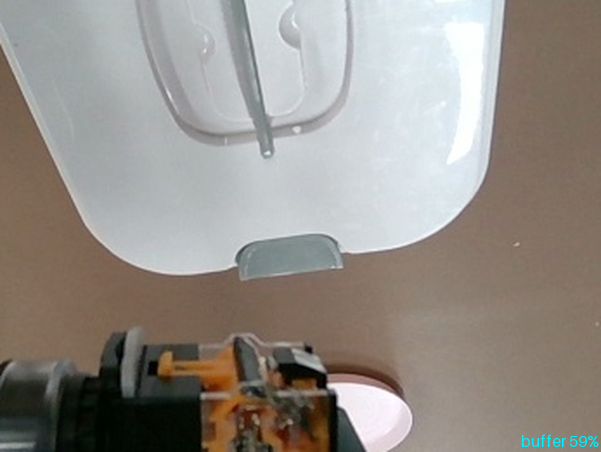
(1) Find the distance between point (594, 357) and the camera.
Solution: Around 79.7cm
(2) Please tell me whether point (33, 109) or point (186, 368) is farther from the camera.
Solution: Point (33, 109)
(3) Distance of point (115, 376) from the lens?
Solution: Around 12.3cm
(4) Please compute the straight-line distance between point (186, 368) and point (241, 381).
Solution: Around 1.2cm
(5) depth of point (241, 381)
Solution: Around 12.5cm
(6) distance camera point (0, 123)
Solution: Around 50.7cm
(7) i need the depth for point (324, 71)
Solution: Around 33.3cm
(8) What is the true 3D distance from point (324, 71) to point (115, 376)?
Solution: Around 23.9cm
